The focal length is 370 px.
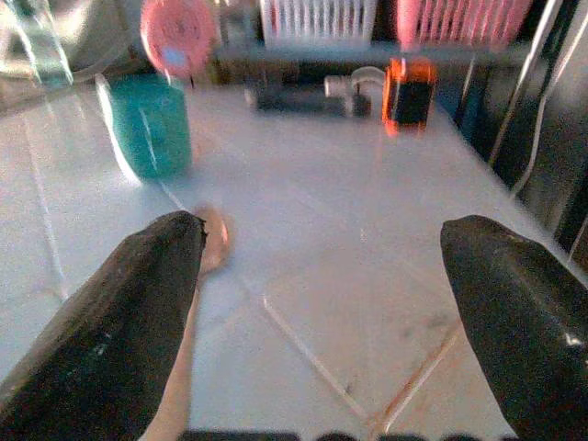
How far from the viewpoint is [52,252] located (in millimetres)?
276

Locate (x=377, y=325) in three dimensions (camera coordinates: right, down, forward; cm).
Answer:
(4.9, 6.4, 21.6)

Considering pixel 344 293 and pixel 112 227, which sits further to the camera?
pixel 112 227

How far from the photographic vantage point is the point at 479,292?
82mm

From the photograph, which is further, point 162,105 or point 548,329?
point 162,105

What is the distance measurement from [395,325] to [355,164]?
0.24 metres

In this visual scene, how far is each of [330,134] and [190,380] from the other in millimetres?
404

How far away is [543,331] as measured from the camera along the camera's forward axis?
64 millimetres

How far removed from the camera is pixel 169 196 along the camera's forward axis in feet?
1.17

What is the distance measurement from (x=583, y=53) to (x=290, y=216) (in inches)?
25.20

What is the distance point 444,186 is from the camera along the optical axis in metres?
0.38

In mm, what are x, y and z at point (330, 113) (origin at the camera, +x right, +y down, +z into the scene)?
(63, -171, 623)

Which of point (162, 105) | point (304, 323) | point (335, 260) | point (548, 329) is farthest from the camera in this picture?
point (162, 105)

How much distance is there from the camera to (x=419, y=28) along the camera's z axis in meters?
0.72

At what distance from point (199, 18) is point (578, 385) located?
81.9 centimetres

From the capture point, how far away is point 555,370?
6.1cm

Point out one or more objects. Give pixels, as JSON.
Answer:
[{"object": "spoon bowl", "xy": [212, 242]}]

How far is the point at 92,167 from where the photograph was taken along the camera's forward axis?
42.0 cm
